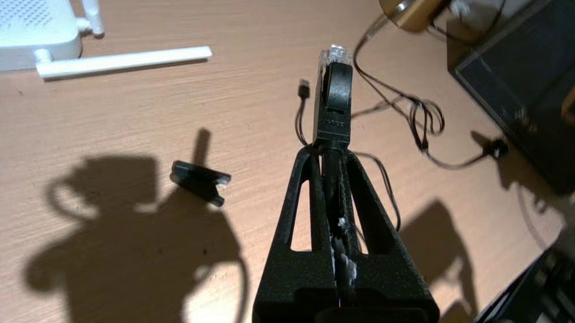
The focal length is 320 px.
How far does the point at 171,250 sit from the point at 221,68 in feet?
0.853

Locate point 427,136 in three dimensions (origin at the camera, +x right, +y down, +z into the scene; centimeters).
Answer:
(24.1, -4.3, 54.5)

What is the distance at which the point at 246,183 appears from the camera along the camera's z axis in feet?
1.303

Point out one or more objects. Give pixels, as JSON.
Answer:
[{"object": "ethernet cable", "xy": [333, 92]}]

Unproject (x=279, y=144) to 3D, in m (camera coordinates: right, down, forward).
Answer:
(-0.010, -0.022, 0.438)

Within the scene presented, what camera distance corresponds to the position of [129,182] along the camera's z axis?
0.356 meters

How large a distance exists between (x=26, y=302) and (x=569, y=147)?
30.95 inches

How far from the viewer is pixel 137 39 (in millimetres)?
444

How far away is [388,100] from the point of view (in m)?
0.555

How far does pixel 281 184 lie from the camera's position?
410 mm

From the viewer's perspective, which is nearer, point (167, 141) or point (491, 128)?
point (167, 141)

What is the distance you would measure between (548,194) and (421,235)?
329 mm

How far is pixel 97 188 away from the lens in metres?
0.343

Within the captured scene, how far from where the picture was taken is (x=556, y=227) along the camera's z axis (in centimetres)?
53.5

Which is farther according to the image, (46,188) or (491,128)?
(491,128)

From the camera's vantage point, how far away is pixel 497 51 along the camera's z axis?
0.544 m

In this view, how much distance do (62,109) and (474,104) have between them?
68.6 centimetres
